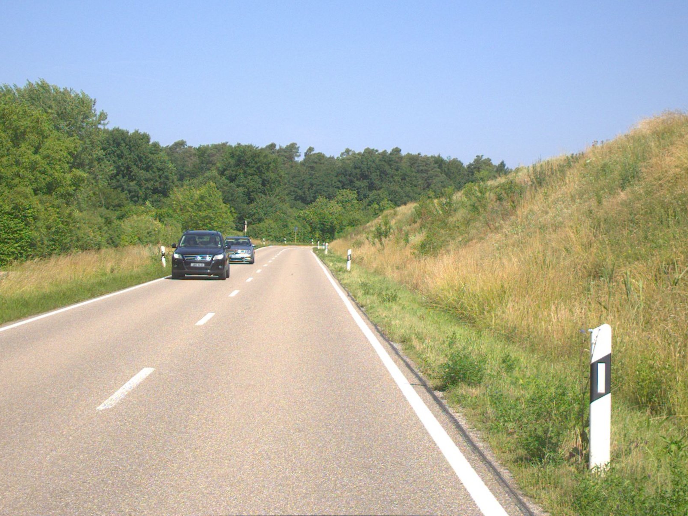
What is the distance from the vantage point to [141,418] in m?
11.9

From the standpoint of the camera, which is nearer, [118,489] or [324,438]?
[118,489]

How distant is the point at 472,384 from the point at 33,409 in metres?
4.32

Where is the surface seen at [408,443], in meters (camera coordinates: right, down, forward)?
(0.47, 1.34, 10.77)

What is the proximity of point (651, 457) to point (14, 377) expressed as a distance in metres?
7.17

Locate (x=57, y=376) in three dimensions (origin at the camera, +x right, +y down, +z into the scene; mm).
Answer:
(-2937, 1211, 15076)

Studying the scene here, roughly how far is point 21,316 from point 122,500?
16.5 m

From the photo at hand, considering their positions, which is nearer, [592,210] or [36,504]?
[36,504]

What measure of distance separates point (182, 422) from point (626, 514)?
535 centimetres

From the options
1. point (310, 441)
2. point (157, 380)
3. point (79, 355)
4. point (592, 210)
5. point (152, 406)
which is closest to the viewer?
point (310, 441)

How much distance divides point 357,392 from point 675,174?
65.5 feet

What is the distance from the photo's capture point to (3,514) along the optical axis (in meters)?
7.95

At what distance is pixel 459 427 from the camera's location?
458 inches

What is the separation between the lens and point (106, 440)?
421 inches

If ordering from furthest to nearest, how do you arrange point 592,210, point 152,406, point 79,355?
1. point 592,210
2. point 79,355
3. point 152,406

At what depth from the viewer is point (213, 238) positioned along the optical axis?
49.3 metres

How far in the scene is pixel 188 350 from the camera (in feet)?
61.3

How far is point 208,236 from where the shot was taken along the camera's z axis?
51574mm

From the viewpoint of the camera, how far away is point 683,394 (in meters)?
13.0

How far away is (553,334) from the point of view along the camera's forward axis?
66.1 ft

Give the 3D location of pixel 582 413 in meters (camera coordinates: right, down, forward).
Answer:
(1.75, 1.13, 10.86)

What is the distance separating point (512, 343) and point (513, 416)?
7.64 m
